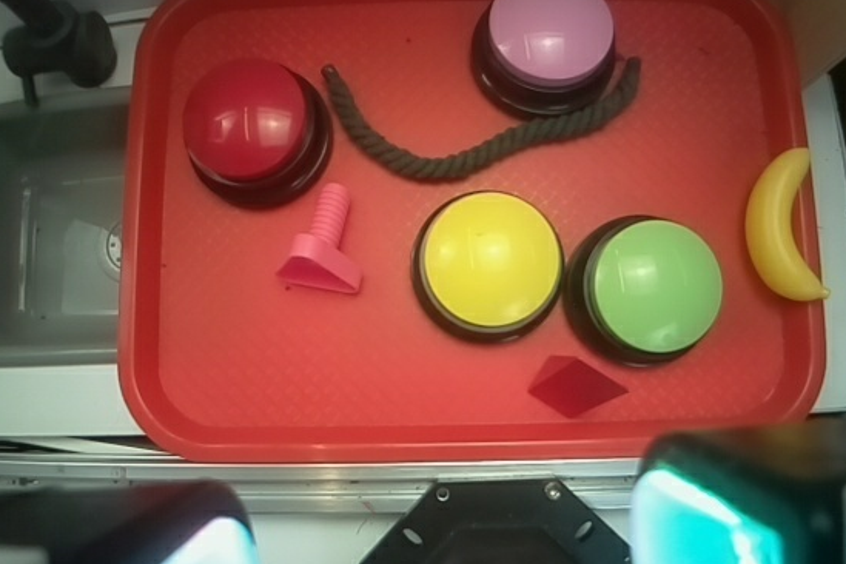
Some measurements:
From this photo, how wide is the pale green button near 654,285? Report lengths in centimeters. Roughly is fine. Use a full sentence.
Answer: A grasp on the pale green button near 654,285 requires a jaw opening of about 7 cm.
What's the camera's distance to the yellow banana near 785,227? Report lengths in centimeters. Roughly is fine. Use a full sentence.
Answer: From where the picture was taken, the yellow banana near 785,227 is about 28 cm away.
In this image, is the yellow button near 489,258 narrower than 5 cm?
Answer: no
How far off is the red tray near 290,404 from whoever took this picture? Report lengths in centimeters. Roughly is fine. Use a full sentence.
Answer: The red tray near 290,404 is at a depth of 29 cm.
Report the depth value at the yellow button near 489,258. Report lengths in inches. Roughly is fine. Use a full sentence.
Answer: From where the picture was taken, the yellow button near 489,258 is about 11 in away.
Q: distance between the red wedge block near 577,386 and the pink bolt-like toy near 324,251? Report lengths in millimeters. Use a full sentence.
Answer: The distance from the red wedge block near 577,386 to the pink bolt-like toy near 324,251 is 159 mm.
